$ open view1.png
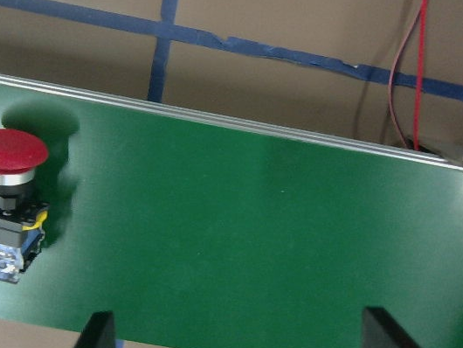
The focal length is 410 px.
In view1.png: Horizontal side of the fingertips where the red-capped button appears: left
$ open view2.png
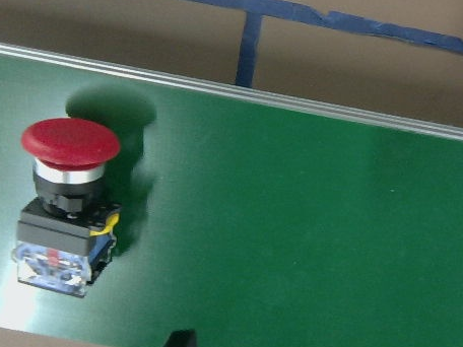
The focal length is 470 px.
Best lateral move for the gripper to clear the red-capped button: right.
